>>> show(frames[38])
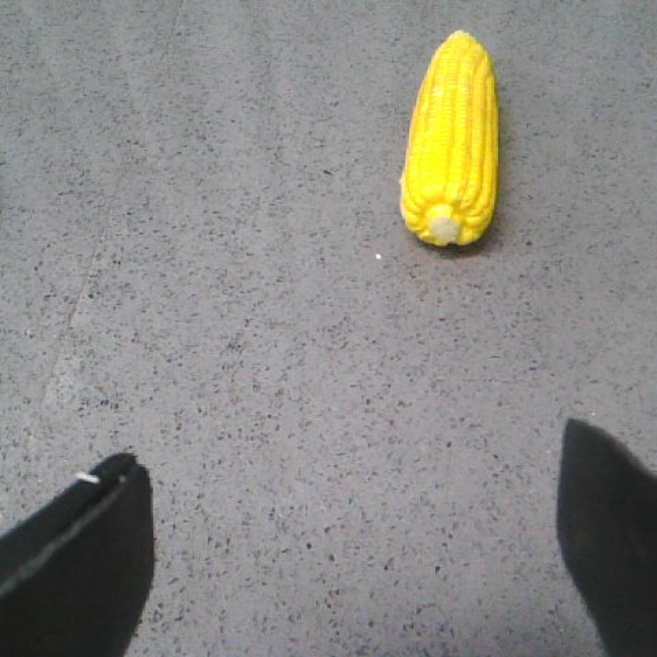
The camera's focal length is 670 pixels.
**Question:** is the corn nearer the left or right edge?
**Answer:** Right.

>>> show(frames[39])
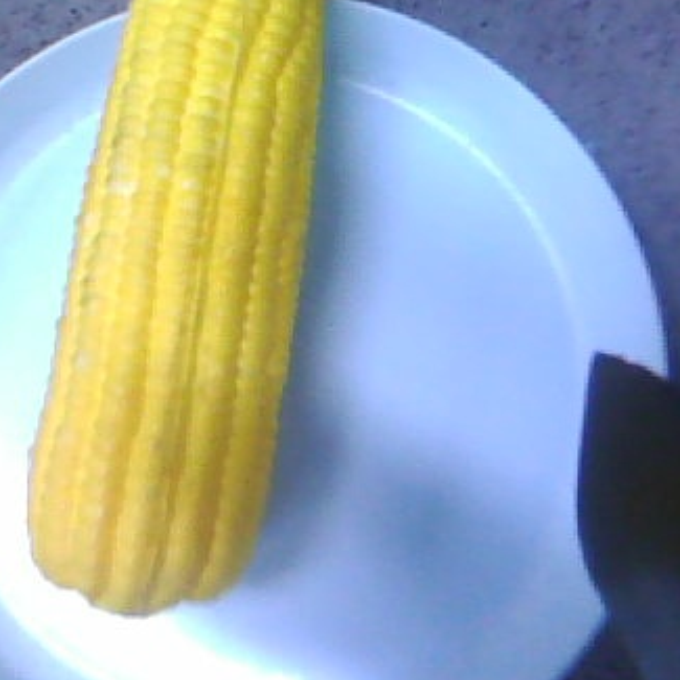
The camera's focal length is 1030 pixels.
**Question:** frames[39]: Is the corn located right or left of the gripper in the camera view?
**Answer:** Left.

